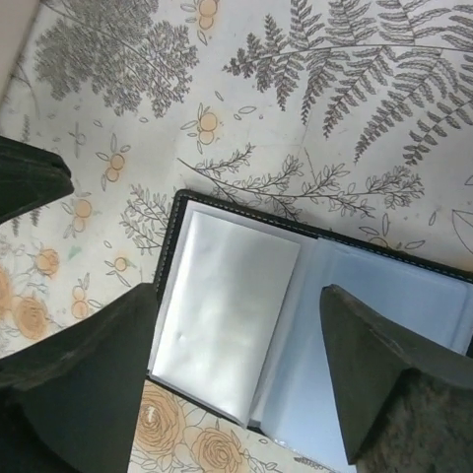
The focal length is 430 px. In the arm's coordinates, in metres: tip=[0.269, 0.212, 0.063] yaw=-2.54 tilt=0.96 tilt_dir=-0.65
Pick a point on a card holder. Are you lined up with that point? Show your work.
Card holder: at (248, 265)
Where the gripper would land if lowered straight down: (290, 281)
Error right in the picture ~ -0.021 m
Error up in the picture ~ 0.007 m
Picture right, in the arm's axes = (cos(yaw), sin(yaw)) = (cos(-2.54), sin(-2.54)) = (-0.824, -0.566)
Picture up, in the arm's axes = (-sin(yaw), cos(yaw)) = (0.566, -0.824)
Move = error right * picture right + error up * picture up = -0.021 * (-0.824, -0.566) + 0.007 * (0.566, -0.824) = (0.021, 0.006) m
New position = tip + move = (0.269, 0.212) + (0.021, 0.006) = (0.290, 0.218) m
Length of the move = sqrt(0.021**2 + 0.006**2) = 0.022 m
Lined up (within 0.02 m)? 0.022 >= 0.02, so no
